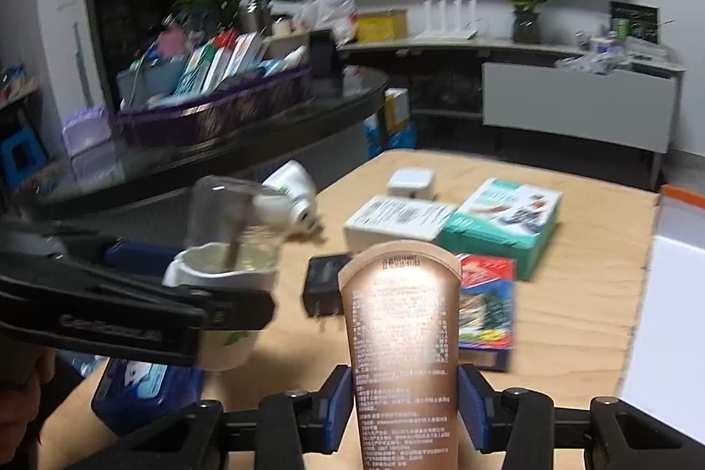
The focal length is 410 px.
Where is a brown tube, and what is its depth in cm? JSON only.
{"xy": [406, 359], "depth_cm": 12.4}
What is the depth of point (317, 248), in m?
0.350
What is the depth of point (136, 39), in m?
2.303
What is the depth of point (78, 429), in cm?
19.8
